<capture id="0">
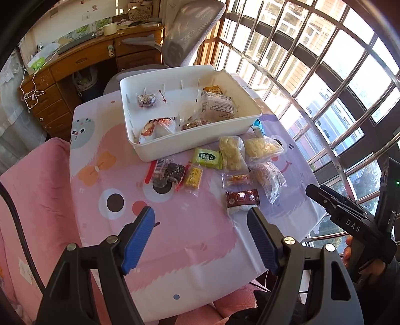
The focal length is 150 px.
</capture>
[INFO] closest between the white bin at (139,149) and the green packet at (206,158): the white bin
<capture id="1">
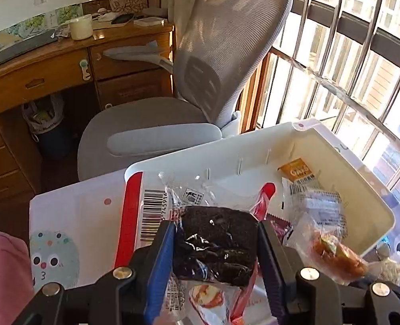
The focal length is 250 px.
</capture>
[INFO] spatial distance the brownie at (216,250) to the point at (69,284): 29 cm
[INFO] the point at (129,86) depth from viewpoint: 97 cm
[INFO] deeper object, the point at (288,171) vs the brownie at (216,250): the point at (288,171)
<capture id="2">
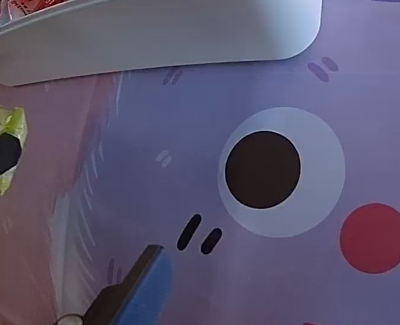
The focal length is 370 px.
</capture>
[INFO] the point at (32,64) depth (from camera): 24 cm
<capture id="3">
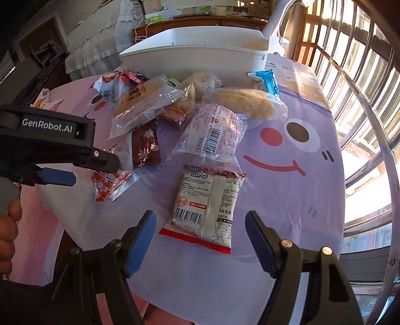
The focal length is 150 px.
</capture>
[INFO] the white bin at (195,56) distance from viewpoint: 20 cm
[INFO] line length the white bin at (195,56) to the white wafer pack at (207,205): 23 cm
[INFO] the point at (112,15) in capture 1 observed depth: 99 cm
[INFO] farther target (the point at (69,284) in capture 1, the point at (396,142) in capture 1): the point at (396,142) in capture 1
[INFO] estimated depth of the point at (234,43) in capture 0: 60 cm
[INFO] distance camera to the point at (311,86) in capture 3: 25 cm
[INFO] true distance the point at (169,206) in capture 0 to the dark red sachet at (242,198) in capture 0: 15 cm
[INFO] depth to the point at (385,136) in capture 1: 47 cm
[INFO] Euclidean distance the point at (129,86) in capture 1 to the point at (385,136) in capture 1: 94 cm
